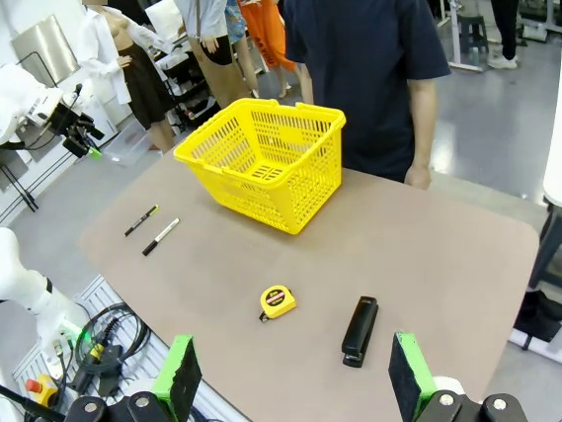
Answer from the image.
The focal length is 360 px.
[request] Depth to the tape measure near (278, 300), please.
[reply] About 65.8 cm
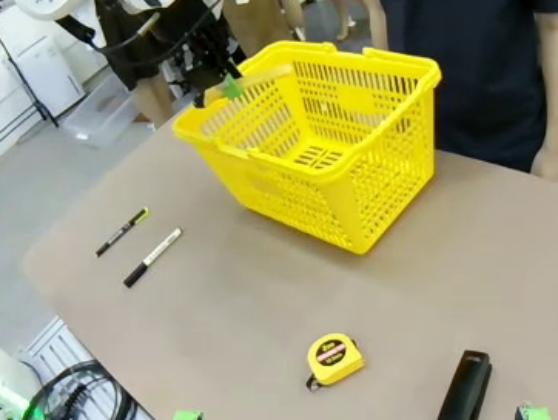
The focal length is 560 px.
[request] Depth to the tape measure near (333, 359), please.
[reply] About 65.3 cm
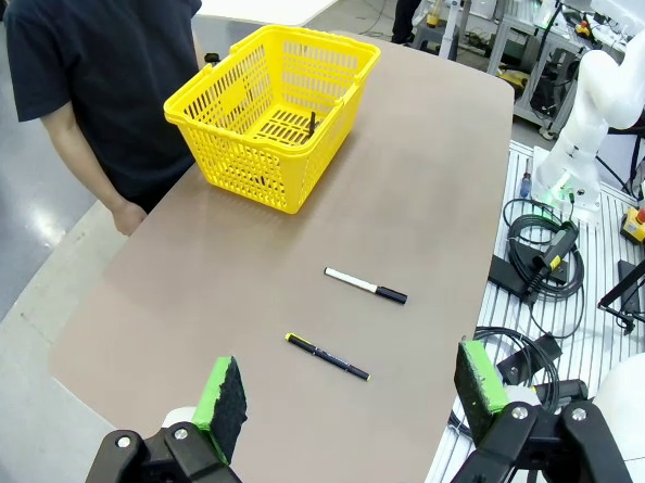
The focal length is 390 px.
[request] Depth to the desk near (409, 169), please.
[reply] About 76.7 cm
